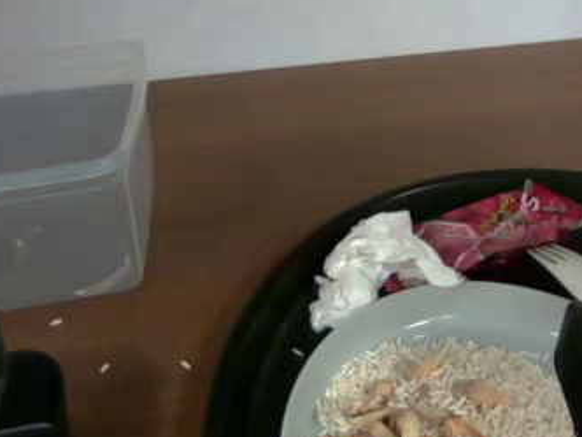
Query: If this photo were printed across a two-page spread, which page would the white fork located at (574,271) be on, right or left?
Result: right
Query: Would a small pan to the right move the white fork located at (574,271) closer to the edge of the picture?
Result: no
